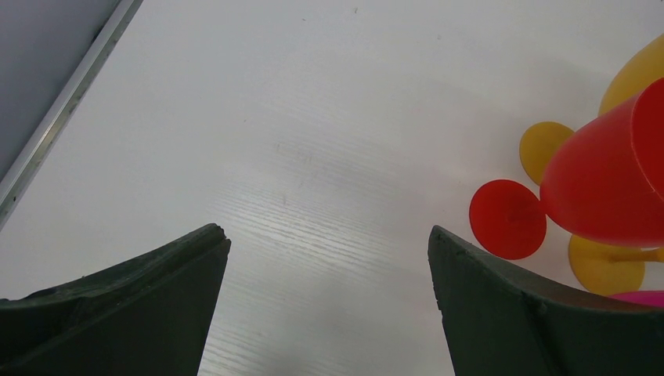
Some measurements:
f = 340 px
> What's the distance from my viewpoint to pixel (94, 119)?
Maybe 292 mm.
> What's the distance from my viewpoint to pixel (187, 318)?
Maybe 111 mm.
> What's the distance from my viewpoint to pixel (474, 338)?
Maybe 96 mm.
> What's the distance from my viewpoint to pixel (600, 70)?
Maybe 366 mm.
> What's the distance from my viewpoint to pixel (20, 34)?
Maybe 287 mm.
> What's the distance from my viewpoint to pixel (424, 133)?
Maybe 323 mm.
